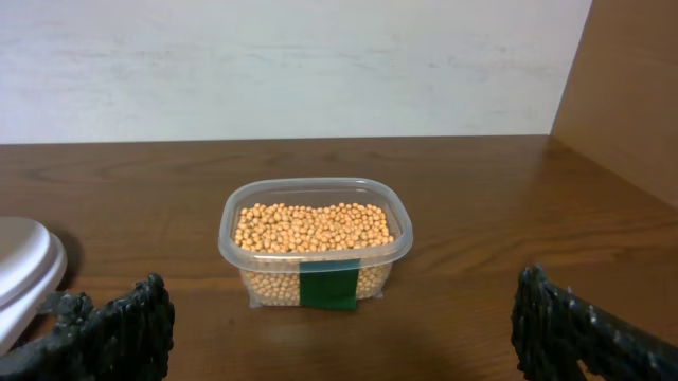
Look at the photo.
In the photo, the white scale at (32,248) is found to the left of the gripper.
Straight-line range from the fingertips to the green label: 19.0 cm.
Along the gripper's pointing direction, the white scale lies ahead of the fingertips by 17.3 cm.
